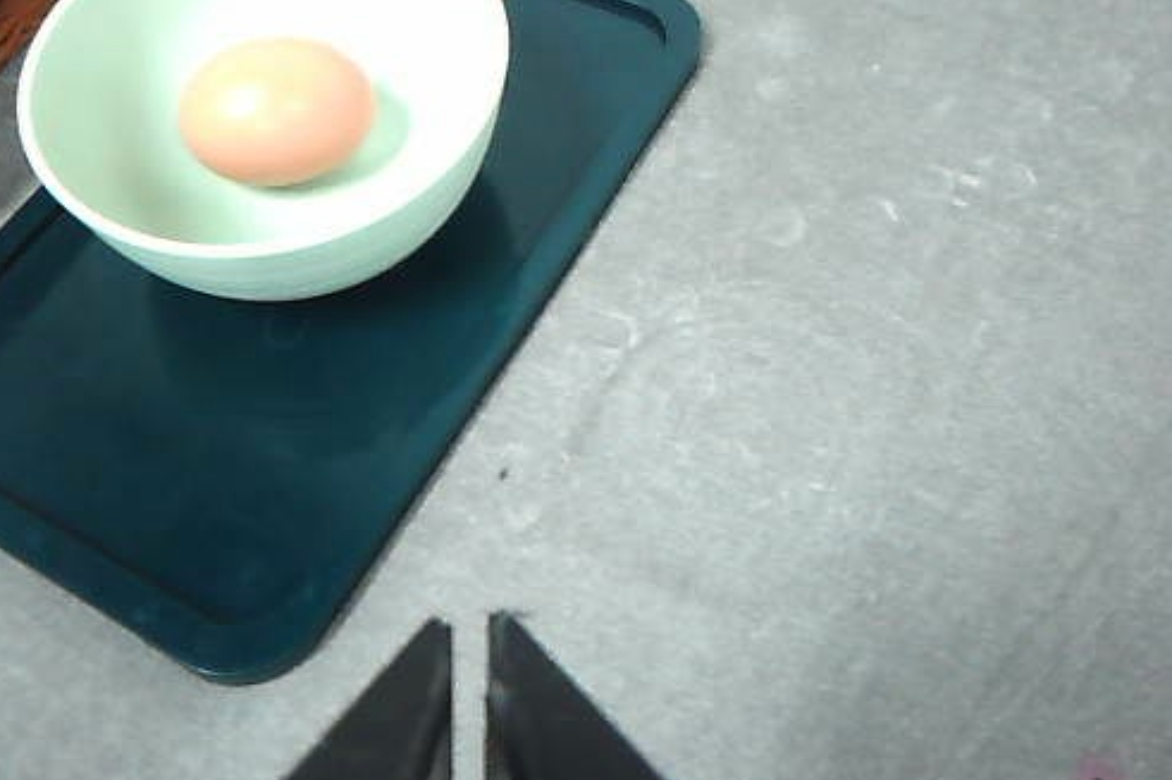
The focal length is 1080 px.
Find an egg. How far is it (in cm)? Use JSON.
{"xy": [280, 110], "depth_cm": 30.8}
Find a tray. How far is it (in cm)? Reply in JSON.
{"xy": [204, 461], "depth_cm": 30.4}
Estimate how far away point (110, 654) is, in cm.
28.2
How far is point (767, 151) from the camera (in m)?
0.345
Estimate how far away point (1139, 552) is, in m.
0.275
